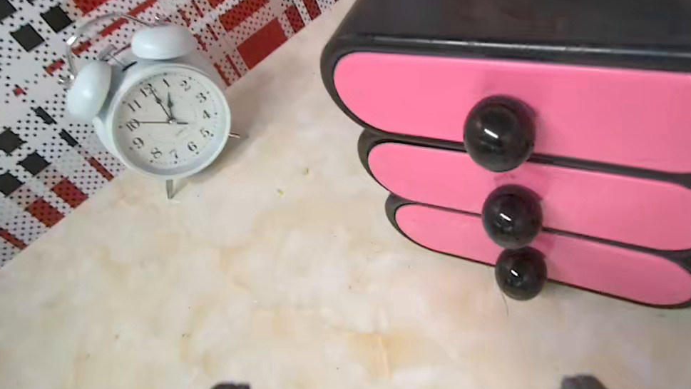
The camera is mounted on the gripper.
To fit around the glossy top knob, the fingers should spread 2.9 cm.
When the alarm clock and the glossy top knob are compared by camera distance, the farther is the alarm clock.
